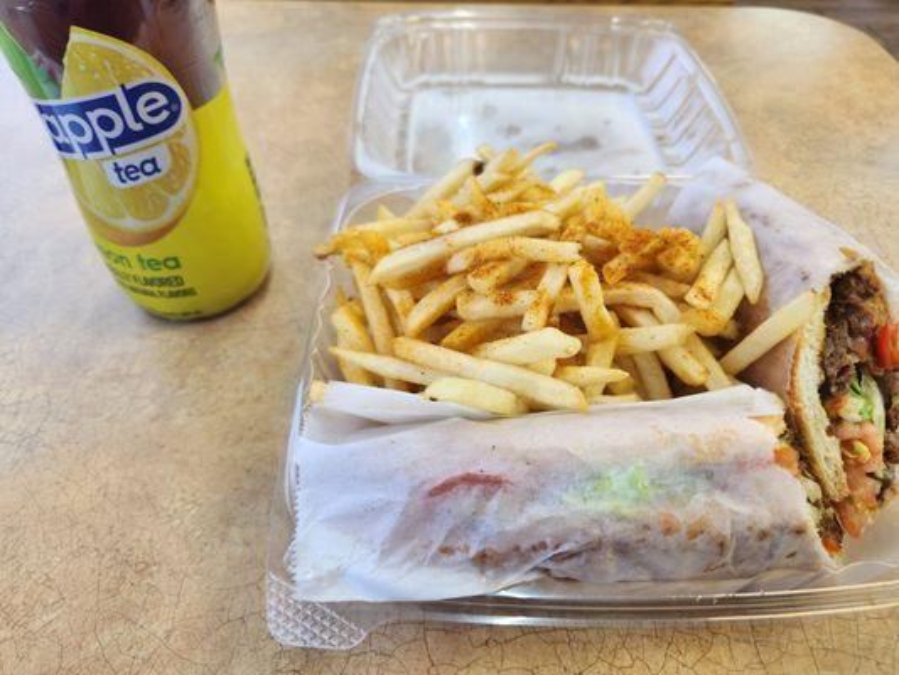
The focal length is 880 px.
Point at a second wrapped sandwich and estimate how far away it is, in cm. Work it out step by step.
Location: (827, 345)
Edges: (722, 162), (877, 510)
Apparent size = sqrt((877 - 722)**2 + (510 - 162)**2) = 381 px
Physical size ~ 13.2 cm
Depth = focal length * physical size / apparent size = 880 * 13.2 / 381 = 30.5 cm
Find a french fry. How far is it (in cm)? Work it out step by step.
Location: (493, 373)
Edges: (393, 343), (586, 402)
Apparent size = sqrt((586 - 393)**2 + (402 - 343)**2) = 202 px
Physical size ~ 6.6 cm
Depth = focal length * physical size / apparent size = 880 * 6.6 / 202 = 28.8 cm
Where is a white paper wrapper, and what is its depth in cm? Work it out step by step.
Location: (542, 498)
Edges: (299, 508), (800, 488)
Apparent size = sqrt((800 - 299)**2 + (508 - 488)**2) = 501 px
Physical size ~ 15.7 cm
Depth = focal length * physical size / apparent size = 880 * 15.7 / 501 = 27.6 cm
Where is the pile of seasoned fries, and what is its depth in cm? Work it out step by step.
Location: (545, 292)
Edges: (339, 296), (812, 302)
Apparent size = sqrt((812 - 339)**2 + (302 - 296)**2) = 473 px
Physical size ~ 16.8 cm
Depth = focal length * physical size / apparent size = 880 * 16.8 / 473 = 31.3 cm
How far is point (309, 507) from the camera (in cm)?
28.8
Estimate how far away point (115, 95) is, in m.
0.30
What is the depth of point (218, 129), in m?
0.34
